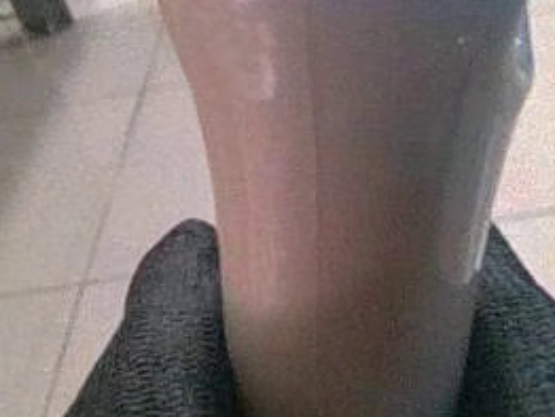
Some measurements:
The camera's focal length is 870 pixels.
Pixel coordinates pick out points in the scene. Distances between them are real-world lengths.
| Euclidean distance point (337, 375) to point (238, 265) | 0.011 metres |
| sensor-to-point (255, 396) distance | 0.066 metres |
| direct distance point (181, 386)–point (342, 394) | 0.012 metres |
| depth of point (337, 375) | 0.061 metres |
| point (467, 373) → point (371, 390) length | 0.014 metres |
